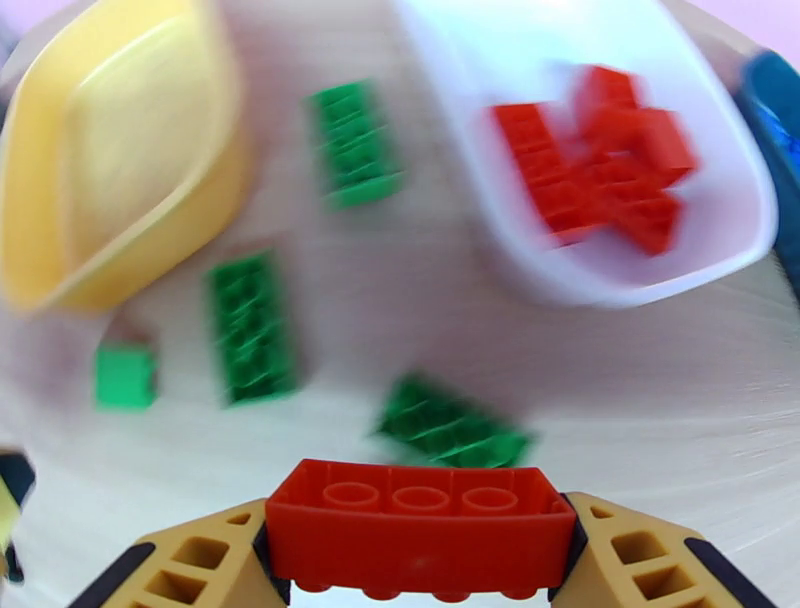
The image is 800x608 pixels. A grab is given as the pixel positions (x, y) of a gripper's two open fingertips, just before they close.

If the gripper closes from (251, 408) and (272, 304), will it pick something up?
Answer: No

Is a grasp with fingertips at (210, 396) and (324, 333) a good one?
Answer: Yes

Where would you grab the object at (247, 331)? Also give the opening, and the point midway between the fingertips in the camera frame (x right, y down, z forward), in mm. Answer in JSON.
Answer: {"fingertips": [[207, 346], [311, 320]], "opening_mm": 55, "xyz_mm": [-72, 8, 187]}

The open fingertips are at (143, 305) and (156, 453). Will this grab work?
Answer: No

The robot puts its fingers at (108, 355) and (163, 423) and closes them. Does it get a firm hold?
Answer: No

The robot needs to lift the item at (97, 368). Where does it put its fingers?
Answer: [[93, 396], [180, 413]]

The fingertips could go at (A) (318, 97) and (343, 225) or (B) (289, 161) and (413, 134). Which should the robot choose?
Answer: A

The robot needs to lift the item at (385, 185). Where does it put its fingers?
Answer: [[301, 154], [402, 140]]

